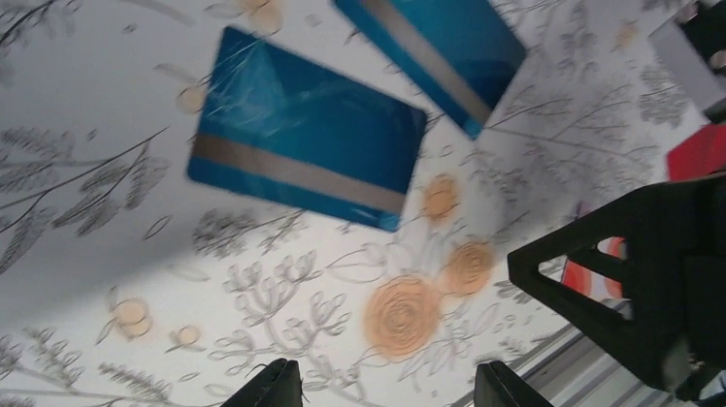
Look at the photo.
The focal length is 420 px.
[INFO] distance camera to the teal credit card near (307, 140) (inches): 6
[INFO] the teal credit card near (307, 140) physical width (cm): 5
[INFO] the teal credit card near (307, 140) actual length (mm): 83
